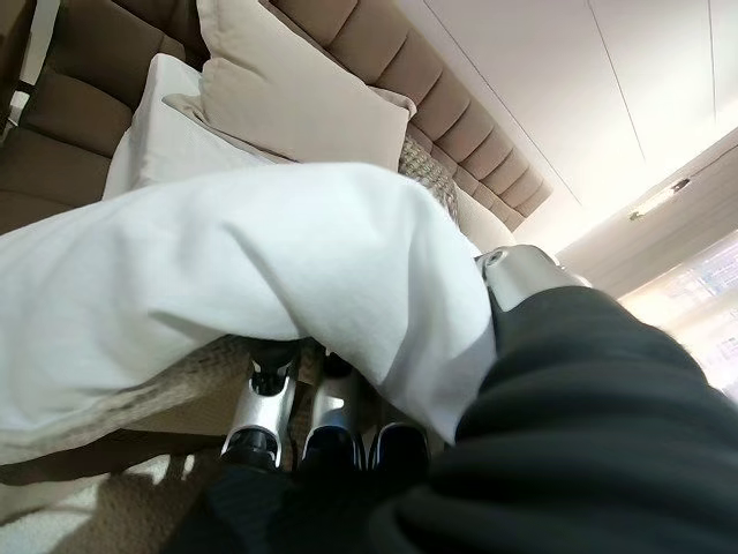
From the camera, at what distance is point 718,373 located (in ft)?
7.21

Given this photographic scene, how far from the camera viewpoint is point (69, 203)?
24.44 inches

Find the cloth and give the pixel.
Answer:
(232,290)

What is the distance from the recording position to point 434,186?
1.16 meters
